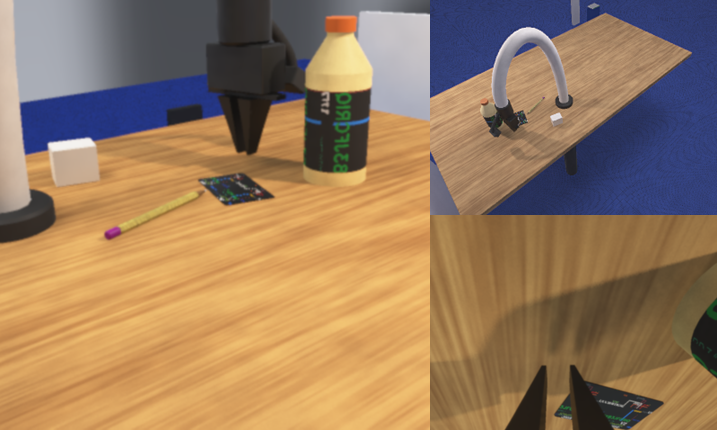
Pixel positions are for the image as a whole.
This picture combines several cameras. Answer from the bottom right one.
Align with the card: left or right? right
